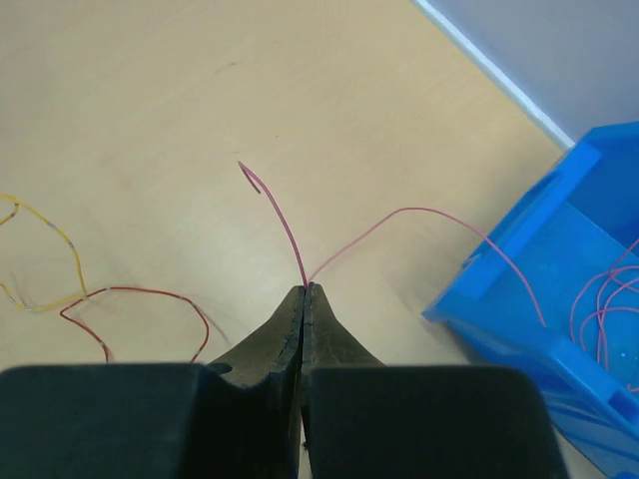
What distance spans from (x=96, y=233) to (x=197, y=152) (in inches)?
3.59

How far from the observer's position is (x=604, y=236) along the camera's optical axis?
265mm

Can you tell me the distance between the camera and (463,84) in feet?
1.010

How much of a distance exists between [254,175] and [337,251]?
8.3cm

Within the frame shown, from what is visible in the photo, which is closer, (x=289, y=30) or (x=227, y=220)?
(x=227, y=220)

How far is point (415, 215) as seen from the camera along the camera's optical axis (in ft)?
0.910

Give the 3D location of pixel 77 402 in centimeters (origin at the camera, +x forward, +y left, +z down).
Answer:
(3.2, 2.0, 1.3)

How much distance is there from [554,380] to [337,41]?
0.286 meters

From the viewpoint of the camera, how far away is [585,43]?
245mm

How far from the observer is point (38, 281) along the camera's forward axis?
0.266 meters

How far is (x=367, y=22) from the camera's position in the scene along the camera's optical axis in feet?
1.069

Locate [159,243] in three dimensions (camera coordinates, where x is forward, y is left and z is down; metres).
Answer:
(0.273, 0.113, 0.001)

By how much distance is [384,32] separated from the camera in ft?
1.059

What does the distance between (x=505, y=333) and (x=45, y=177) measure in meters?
0.319

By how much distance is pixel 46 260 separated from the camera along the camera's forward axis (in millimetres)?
270

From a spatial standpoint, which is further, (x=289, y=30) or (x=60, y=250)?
(x=289, y=30)

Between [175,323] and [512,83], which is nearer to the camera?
[175,323]

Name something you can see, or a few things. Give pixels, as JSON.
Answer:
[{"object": "yellow cable", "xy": [69, 241]}, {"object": "pink-red cable", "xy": [414, 209]}, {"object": "blue bin", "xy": [559, 329]}, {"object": "red cable", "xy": [147, 290]}]
